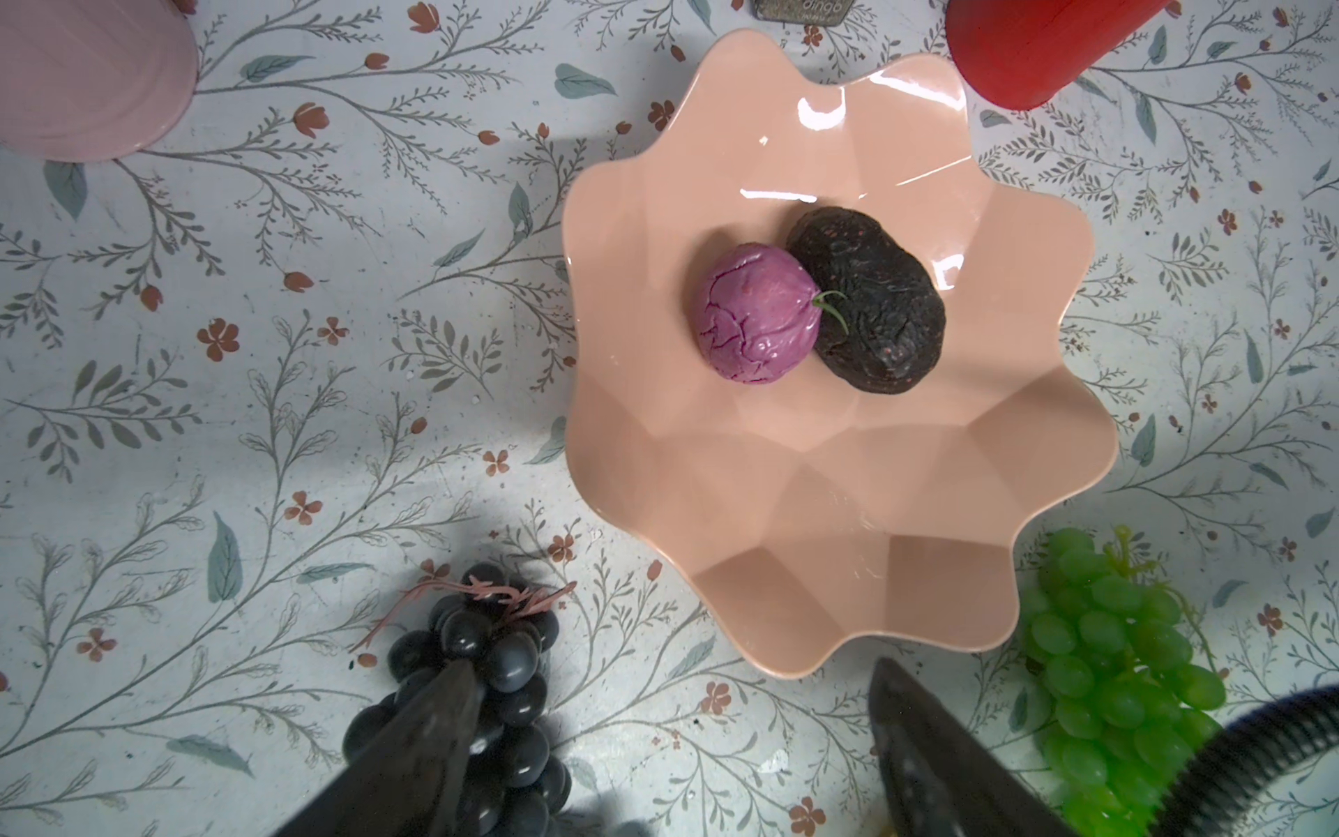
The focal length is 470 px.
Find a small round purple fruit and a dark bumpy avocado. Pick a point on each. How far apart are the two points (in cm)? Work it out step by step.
Small round purple fruit: pixel (757, 311), depth ≈ 19.4 cm
Dark bumpy avocado: pixel (869, 297), depth ≈ 20.6 cm
Gap across the image ≈ 5.2 cm
Depth gap = 20.6 - 19.4 = 1.2 cm
Distance = sqrt(gap across the image^2 + depth gap^2) = sqrt(5.2^2 + 1.2^2) = 5.3 cm
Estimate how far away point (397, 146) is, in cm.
22.9
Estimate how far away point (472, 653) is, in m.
0.169
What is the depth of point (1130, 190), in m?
0.314
